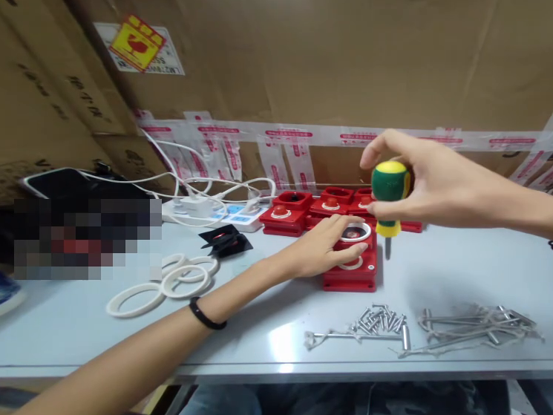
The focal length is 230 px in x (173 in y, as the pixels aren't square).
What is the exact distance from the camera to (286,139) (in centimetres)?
44.7

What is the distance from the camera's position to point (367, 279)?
0.912 ft

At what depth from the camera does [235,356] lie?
0.256m

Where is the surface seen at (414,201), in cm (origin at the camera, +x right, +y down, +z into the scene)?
(8.4, -0.6, 13.0)

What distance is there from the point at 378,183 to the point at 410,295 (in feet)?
0.705

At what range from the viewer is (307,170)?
1.601 ft

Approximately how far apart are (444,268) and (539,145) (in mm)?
343

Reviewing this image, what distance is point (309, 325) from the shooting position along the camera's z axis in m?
0.259

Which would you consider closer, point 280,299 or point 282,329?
point 282,329

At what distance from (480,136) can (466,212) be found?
1.185 ft

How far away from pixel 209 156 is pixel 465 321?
560 mm

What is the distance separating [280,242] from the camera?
42.8 centimetres

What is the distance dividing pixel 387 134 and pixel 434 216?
9.0 cm

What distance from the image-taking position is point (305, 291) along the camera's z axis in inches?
12.21

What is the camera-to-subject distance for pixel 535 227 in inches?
3.27

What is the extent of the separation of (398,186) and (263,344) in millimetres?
253

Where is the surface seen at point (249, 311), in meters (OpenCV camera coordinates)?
(-0.029, 0.164, 0.305)

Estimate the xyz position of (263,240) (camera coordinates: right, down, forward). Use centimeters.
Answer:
(-1.9, 7.6, 44.1)

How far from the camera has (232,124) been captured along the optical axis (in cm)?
47.4
